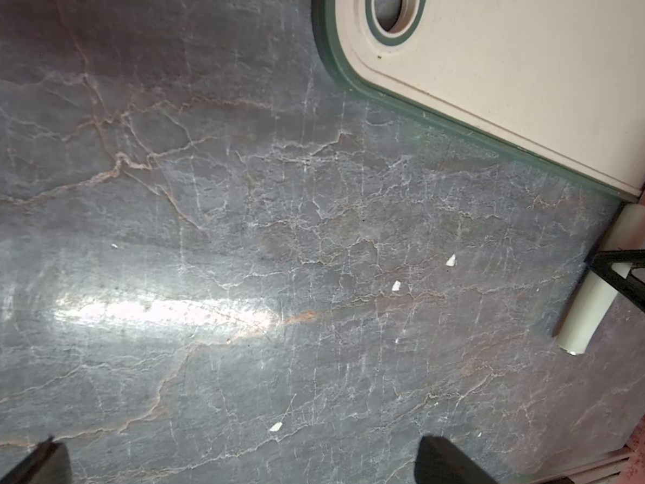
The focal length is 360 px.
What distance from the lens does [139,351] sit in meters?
0.163

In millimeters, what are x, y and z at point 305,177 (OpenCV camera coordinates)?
(-10, -30, 187)

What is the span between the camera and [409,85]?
0.641 ft

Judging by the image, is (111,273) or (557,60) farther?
(557,60)

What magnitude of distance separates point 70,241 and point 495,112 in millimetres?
236

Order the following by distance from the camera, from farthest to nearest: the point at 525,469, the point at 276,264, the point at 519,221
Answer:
the point at 525,469 → the point at 519,221 → the point at 276,264

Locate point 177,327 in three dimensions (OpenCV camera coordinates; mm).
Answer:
(-72, 40, 171)

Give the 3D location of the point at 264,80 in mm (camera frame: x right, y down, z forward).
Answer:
(-26, -66, 159)

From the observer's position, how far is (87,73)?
118 mm

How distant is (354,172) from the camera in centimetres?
20.4

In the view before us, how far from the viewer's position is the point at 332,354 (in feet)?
0.795

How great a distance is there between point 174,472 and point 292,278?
128 mm

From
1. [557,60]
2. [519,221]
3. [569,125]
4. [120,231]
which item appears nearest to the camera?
[120,231]

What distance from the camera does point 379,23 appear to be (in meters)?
0.180

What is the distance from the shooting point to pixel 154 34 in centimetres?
12.8

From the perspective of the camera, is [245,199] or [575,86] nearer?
[245,199]

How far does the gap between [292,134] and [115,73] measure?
0.080 meters

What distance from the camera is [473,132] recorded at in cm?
23.6

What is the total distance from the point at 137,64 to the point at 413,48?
5.05 inches

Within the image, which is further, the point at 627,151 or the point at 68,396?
the point at 627,151

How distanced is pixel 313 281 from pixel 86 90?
0.143 m

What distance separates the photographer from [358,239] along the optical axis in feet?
0.728

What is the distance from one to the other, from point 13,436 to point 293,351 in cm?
14.8
